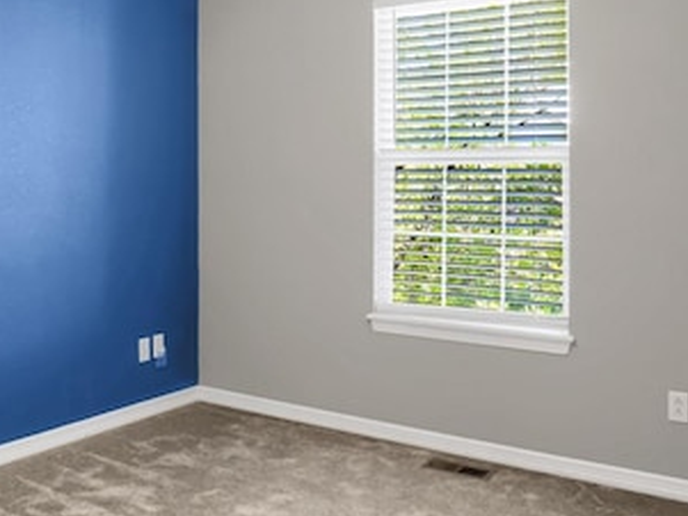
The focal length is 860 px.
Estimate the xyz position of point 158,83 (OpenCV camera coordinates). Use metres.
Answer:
(-1.00, -0.94, 4.52)

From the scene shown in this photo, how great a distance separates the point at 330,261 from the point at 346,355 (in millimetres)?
474

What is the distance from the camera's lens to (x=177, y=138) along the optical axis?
15.4ft

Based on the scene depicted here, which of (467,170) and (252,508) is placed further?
(467,170)

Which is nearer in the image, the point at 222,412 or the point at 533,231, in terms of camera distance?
the point at 533,231

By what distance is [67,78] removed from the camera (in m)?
3.99

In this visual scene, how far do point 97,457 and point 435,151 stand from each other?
6.86 feet

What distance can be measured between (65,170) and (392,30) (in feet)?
5.69

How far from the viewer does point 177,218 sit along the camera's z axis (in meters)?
4.72

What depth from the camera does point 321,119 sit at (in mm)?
4390

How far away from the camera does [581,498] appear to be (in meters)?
3.60

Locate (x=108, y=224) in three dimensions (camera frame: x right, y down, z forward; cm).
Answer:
(-120, -17, 428)

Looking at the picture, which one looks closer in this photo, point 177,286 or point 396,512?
point 396,512

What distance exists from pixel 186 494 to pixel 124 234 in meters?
1.47

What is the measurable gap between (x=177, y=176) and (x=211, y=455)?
1562 millimetres

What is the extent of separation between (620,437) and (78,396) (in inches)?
96.3

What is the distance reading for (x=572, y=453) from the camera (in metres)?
3.88

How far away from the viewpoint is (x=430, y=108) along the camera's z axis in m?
4.14

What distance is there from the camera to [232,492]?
3.54 m

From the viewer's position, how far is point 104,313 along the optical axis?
4294mm

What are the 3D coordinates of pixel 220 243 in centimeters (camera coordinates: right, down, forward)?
(-69, -8, 480)
